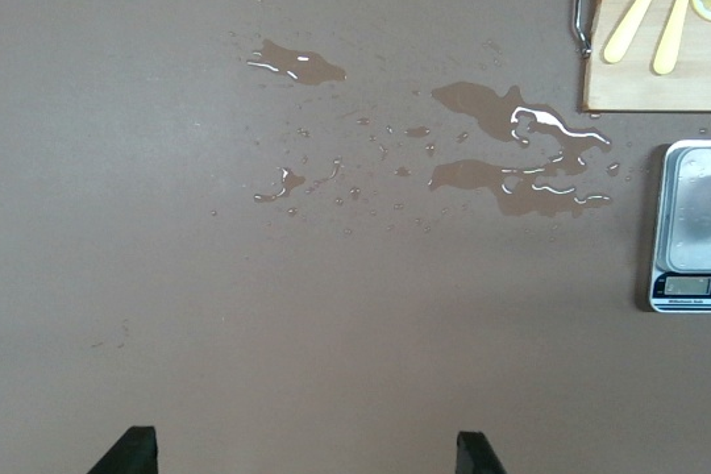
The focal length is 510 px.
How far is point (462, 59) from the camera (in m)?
0.58
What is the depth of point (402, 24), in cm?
57.7
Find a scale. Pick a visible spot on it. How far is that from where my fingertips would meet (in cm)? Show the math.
Where the fingertips would meet: at (307, 459), depth ~ 16.4 cm
Scale: at (706, 253), depth ~ 58.2 cm
Ahead = object depth - fingertip depth = 58.2 - 16.4 = 41.8 cm
Right of the fingertips ~ 43.2 cm
Down from the fingertips ~ -7.7 cm
Distance = sqrt(ahead**2 + right**2 + down**2) = sqrt(41.8**2 + 43.2**2 + (-7.7)**2) = 60.6 cm
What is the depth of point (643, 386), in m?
0.65
